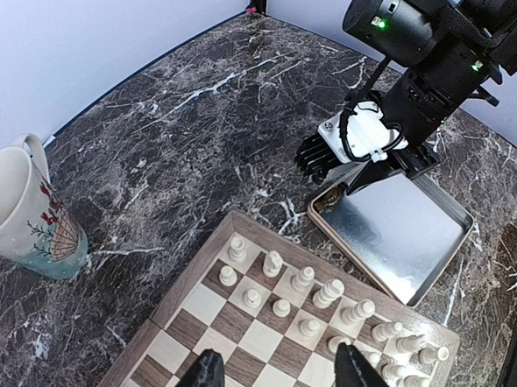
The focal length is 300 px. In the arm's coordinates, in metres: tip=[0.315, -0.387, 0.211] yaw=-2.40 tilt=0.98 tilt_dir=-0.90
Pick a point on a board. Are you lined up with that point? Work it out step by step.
Board: at (279, 369)
Where the gripper would land if lowered vertically: (259, 366)
Offset right in the image: about 0.017 m
Offset up in the image: about -0.002 m
Image right, in the arm's axes = (cos(yaw), sin(yaw)) = (cos(-2.40), sin(-2.40)) = (-0.737, -0.675)
Image up, in the arm's axes = (-sin(yaw), cos(yaw)) = (0.675, -0.737)
Move = offset right * image right + offset up * image up = 0.017 * (-0.737, -0.675) + (-0.002) * (0.675, -0.737) = (-0.014, -0.010) m
New position = tip + move = (0.315, -0.387) + (-0.014, -0.010) = (0.301, -0.397) m
Length of the move = sqrt((-0.014)^2 + (-0.010)^2) = 0.017 m
Lined up (within 0.02 m)? 0.017 < 0.02, so yes
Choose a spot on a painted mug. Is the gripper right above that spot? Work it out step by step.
Painted mug: at (41, 237)
Where the gripper would land if lowered vertically: (259, 366)
Offset right in the image: about -0.198 m
Offset up in the image: about 0.083 m
Image right, in the arm's axes = (cos(yaw), sin(yaw)) = (cos(-2.40), sin(-2.40)) = (-0.737, -0.675)
Image up, in the arm's axes = (-sin(yaw), cos(yaw)) = (0.675, -0.737)
Move = offset right * image right + offset up * image up = -0.198 * (-0.737, -0.675) + 0.083 * (0.675, -0.737) = (0.202, 0.072) m
New position = tip + move = (0.315, -0.387) + (0.202, 0.072) = (0.517, -0.315) m
Length of the move = sqrt(0.202^2 + 0.072^2) = 0.214 m
Lined up (within 0.02 m)? 0.214 >= 0.02, so no
